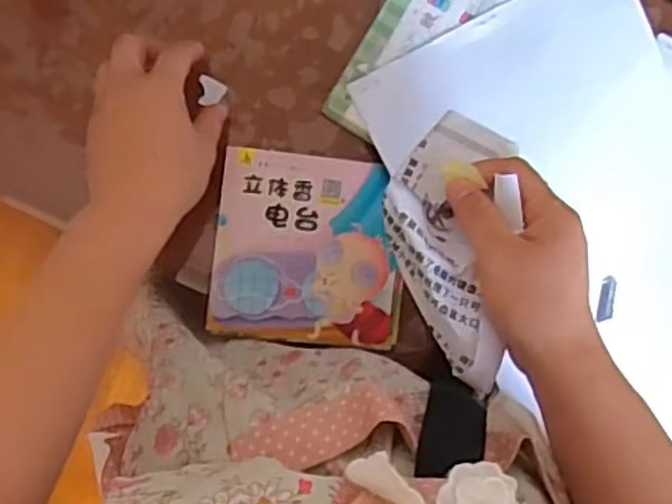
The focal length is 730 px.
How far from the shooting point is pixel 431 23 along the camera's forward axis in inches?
20.33

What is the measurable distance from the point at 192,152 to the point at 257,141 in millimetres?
106

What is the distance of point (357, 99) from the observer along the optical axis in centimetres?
51.2

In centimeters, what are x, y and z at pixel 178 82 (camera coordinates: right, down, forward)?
(-9.4, -10.2, 43.7)

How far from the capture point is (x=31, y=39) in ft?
1.668

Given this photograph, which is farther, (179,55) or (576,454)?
(179,55)

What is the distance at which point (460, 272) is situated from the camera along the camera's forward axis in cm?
41.1

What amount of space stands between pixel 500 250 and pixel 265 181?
0.631 feet

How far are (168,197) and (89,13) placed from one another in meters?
0.189

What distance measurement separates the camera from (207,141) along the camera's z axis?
443 millimetres

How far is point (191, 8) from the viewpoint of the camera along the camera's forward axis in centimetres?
52.1

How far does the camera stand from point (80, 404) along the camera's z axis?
37.0 cm

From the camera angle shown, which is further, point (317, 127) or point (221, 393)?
point (317, 127)

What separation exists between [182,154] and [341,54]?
0.167 meters

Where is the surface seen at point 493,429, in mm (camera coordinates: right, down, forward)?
(84, 95, 398)

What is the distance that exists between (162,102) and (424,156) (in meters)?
0.158

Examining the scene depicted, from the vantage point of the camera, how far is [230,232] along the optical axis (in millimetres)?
512

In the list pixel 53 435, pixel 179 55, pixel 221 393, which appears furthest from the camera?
pixel 179 55

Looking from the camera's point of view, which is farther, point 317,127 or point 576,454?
point 317,127

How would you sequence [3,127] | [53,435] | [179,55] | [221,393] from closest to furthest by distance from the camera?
[53,435], [221,393], [179,55], [3,127]

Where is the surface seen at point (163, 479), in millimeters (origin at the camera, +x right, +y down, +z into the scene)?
(-63, 84, 267)

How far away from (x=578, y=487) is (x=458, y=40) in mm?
304

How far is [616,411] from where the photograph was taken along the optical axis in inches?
14.39
